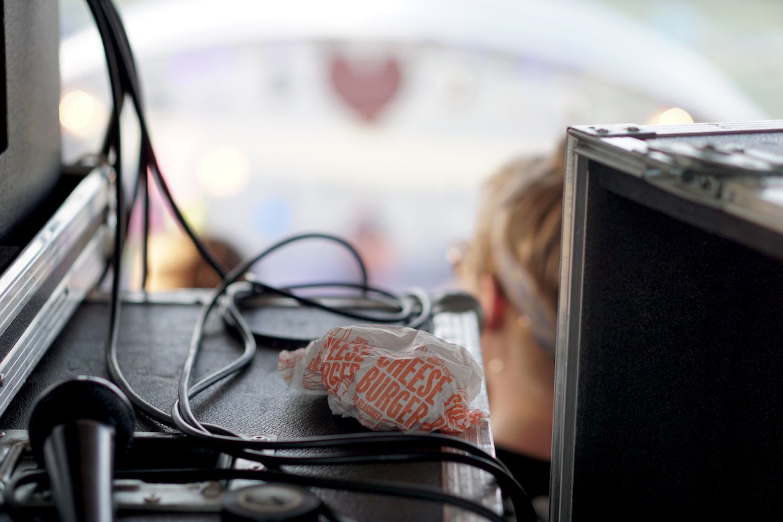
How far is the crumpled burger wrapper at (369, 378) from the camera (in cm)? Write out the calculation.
Endpoints: (278, 370), (482, 371)
Real span ≈ 12.6 cm
Apparent span = sqrt((482 - 278)^2 + (371 - 370)^2) = 204 px
Focal length ≈ 1930 px
Depth = focal length * real span / apparent span = 1930 * 12.6 / 204 = 119.2 cm
